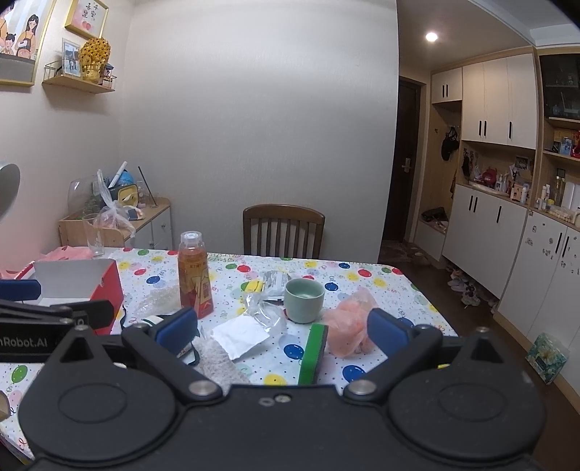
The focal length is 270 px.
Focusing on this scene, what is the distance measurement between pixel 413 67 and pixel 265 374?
357.0 cm

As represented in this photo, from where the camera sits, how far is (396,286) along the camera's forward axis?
0.767 meters

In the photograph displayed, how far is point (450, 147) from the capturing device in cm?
272.1

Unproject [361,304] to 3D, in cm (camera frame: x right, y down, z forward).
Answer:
(15.2, 11.2, 50.8)

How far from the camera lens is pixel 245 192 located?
1.494 metres

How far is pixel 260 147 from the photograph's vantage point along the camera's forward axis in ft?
4.635

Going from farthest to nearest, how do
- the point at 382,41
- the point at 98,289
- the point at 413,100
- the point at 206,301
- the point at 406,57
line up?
the point at 413,100, the point at 406,57, the point at 382,41, the point at 206,301, the point at 98,289

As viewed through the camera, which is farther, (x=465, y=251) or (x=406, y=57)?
(x=406, y=57)

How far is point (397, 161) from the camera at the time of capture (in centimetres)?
303.3

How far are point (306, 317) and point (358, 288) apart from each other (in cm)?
23.9

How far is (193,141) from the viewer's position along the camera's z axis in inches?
53.87

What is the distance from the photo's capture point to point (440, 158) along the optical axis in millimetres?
2872

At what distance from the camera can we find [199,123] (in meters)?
1.335

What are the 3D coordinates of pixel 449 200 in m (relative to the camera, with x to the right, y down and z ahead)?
(2.011, -0.562, 2.813)

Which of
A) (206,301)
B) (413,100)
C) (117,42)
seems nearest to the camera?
(206,301)

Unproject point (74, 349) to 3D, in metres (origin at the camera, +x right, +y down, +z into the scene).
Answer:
(-0.069, 0.034, 0.064)

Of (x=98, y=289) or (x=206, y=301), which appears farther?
(x=206, y=301)

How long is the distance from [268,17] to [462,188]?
231.8cm

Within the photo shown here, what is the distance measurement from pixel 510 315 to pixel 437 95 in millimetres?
2502

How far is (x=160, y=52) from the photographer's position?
45.15 inches

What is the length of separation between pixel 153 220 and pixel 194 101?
69.5cm

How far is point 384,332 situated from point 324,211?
1.483m

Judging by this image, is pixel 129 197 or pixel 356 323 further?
pixel 129 197
